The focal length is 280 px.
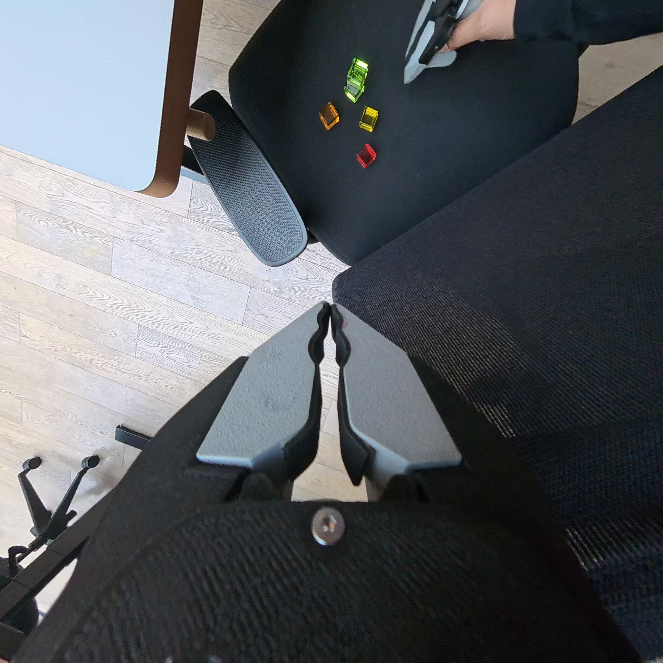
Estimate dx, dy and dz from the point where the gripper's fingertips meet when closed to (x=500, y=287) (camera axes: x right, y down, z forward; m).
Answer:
(0.117, -0.015, 0.040)

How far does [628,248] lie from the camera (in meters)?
0.160

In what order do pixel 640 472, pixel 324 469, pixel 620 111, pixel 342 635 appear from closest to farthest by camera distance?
pixel 342 635 < pixel 640 472 < pixel 620 111 < pixel 324 469

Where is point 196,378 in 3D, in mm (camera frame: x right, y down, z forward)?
(-602, 210, 1241)

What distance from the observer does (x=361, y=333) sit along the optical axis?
10.7 cm

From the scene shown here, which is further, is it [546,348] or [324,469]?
[324,469]

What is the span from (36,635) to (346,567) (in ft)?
0.153

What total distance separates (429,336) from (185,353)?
4.081ft

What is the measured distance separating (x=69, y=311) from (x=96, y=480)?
0.951 m

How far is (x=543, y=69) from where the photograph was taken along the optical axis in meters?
0.432

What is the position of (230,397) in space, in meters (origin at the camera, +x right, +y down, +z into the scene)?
(-0.029, 0.019, 0.080)

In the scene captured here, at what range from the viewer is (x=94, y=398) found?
1.366 metres

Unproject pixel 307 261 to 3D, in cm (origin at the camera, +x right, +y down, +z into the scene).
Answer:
(-8.9, -25.8, 102.8)

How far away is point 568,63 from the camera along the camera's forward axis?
425 millimetres

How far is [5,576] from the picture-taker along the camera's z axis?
107.8 centimetres

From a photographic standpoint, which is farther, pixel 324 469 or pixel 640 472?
pixel 324 469

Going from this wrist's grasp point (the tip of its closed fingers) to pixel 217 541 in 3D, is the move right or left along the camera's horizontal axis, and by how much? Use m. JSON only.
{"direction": "left", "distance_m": 0.019}

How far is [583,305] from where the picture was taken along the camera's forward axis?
0.496 feet

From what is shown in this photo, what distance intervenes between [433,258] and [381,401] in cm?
22.0

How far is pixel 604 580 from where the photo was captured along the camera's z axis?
8.7 cm

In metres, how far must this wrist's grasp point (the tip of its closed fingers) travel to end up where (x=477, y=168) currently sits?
0.511

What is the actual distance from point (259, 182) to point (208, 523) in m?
0.429

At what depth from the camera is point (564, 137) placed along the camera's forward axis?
0.289 metres

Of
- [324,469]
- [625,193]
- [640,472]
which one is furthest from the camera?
[324,469]

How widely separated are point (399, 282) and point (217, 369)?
3.686 feet

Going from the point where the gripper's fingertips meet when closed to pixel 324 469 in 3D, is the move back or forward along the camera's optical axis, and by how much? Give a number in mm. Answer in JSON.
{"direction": "forward", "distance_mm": 1110}

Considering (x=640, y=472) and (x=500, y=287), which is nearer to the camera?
(x=640, y=472)
